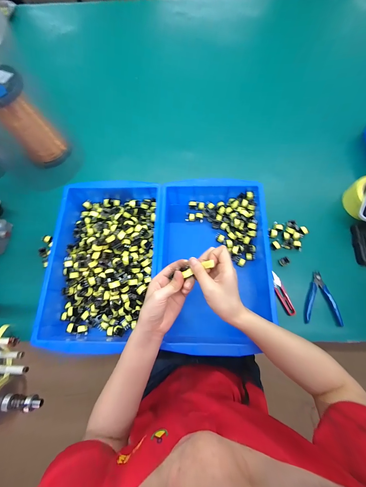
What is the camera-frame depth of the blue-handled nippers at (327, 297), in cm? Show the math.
Edge pixels: (314, 272), (343, 326)
True span across the line of sight ≈ 14.2 cm
Span in the image = √((343 - 314)² + (326 - 272)²) = 61 px
Focal length ≈ 210 px
Depth = focal length × true span / span in the image = 210 × 14.2 / 61 = 48.9 cm
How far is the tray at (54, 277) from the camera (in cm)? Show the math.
Edge pixels: (113, 181), (74, 354)
True span across the line of sight ≈ 40.1 cm
Span in the image = √((113 - 74)² + (354 - 181)²) = 177 px
Depth = focal length × true span / span in the image = 210 × 40.1 / 177 = 47.6 cm
